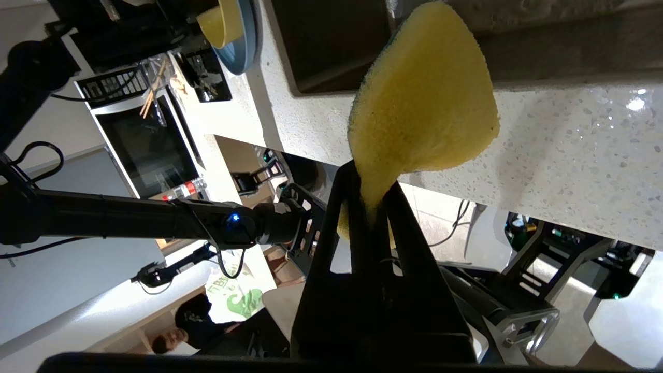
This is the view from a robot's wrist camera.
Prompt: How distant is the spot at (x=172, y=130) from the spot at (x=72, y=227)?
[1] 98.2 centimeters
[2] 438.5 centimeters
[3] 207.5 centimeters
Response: 1

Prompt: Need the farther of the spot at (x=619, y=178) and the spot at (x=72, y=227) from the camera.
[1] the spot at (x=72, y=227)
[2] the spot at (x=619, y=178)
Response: 1

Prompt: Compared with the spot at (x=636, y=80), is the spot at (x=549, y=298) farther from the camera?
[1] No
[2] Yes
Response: 2

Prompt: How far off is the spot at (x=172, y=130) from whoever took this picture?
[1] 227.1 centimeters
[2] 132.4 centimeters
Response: 2

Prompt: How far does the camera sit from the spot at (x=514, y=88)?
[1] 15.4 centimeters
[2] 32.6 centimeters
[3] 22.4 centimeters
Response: 3

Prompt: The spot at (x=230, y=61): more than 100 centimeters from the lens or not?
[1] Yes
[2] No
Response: 2

